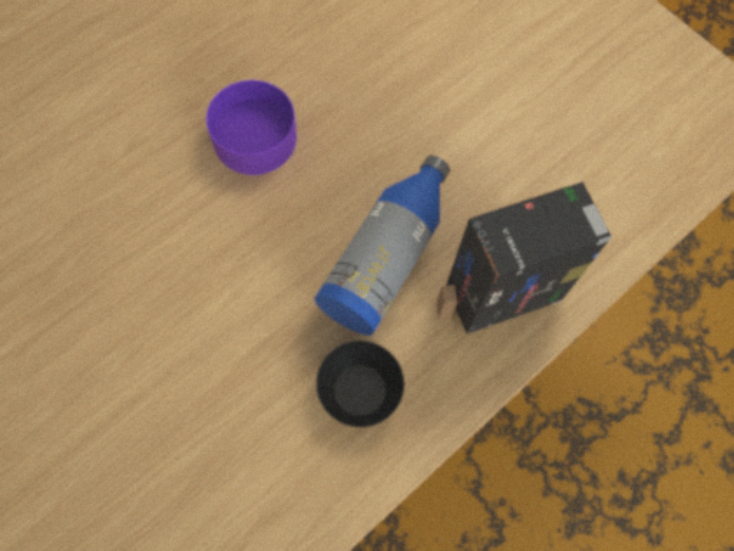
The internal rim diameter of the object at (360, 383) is 83 millimetres.
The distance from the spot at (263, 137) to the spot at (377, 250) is 215 millimetres.
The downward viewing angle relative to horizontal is 68°.
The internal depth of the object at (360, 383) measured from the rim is 29 millimetres.
